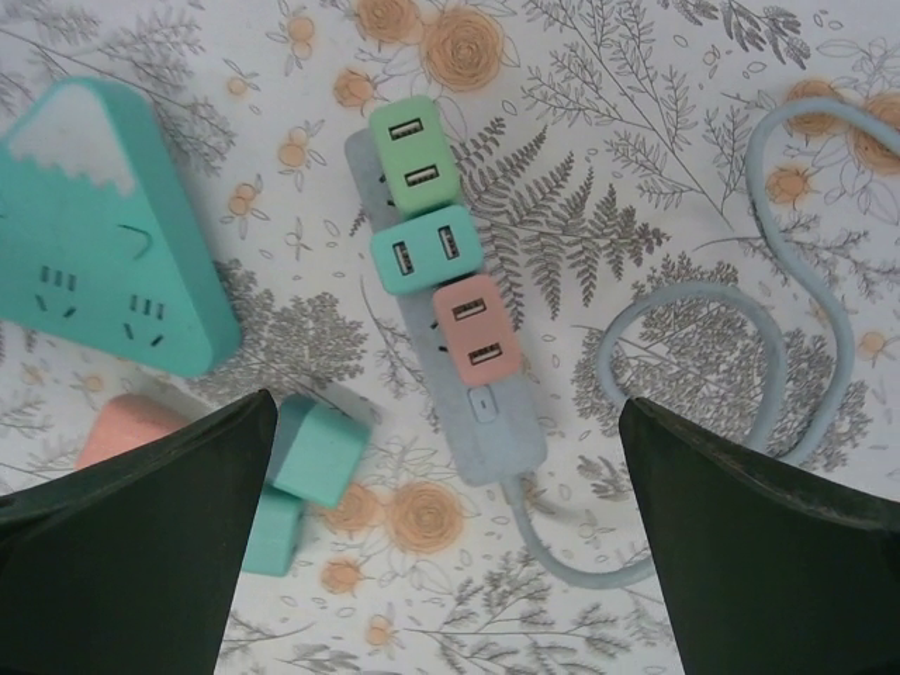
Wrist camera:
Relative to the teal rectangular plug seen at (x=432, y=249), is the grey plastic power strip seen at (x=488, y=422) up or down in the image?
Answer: down
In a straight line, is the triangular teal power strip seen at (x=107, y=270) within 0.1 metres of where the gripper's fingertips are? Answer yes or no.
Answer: no
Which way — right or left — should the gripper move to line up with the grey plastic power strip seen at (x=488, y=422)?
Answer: right
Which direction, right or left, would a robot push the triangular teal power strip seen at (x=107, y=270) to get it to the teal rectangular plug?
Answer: right
